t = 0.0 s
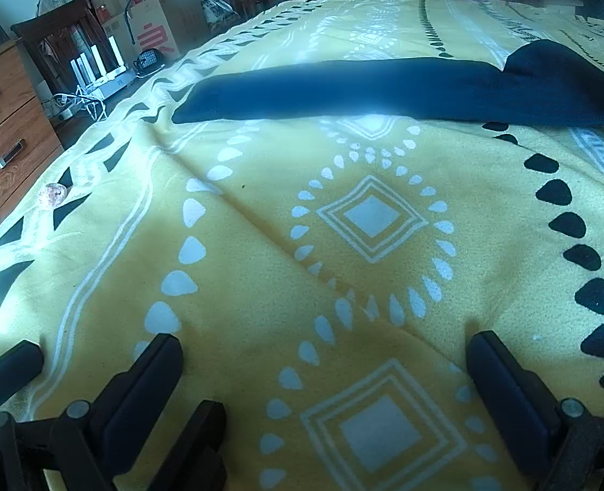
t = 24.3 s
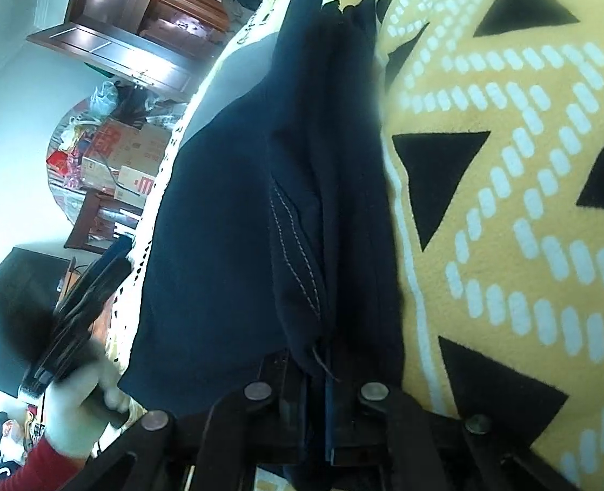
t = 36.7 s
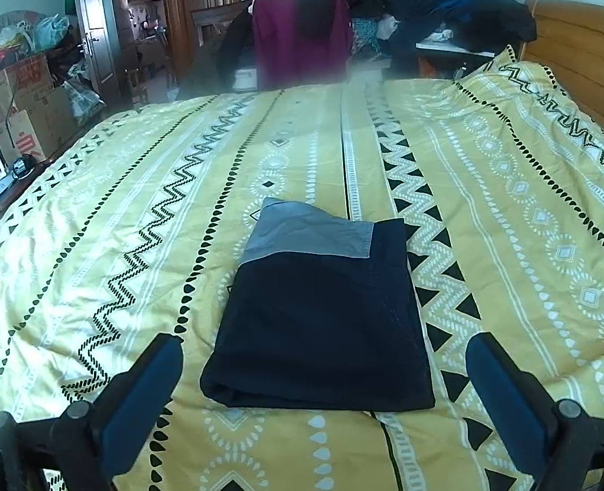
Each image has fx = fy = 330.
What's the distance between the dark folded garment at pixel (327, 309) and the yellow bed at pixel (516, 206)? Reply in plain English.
Estimated: 0.44 m.
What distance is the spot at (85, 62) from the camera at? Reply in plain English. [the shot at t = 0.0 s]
That's 2.16 m.
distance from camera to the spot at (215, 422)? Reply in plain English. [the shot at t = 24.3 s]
Roughly 0.07 m from the viewpoint.
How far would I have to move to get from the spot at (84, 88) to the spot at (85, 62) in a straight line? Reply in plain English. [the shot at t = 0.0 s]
Roughly 0.26 m.
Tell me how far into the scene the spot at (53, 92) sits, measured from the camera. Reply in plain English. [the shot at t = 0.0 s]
Roughly 2.16 m.
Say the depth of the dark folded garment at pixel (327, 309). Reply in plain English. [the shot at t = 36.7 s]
Approximately 0.40 m.
